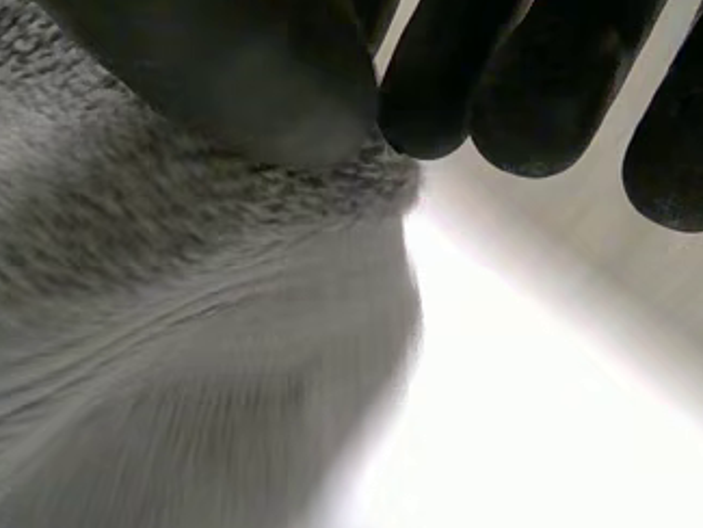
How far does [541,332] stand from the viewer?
0.605 m

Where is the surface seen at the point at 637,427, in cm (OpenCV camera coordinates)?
(18.6, 10.6, 54.6)

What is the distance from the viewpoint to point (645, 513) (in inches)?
18.55

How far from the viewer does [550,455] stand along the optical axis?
0.484 metres

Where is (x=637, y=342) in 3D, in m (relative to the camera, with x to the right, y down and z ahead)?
(0.219, 0.060, 0.642)

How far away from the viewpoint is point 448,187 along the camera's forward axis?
28.91 inches

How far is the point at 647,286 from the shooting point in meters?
0.634

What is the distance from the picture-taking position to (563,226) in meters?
0.672

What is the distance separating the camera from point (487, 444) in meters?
0.470

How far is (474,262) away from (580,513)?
0.816 ft

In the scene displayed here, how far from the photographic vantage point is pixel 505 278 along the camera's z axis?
2.154ft

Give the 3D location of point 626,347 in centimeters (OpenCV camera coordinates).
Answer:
(20.9, 6.3, 63.5)

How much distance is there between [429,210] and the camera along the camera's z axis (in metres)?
0.711
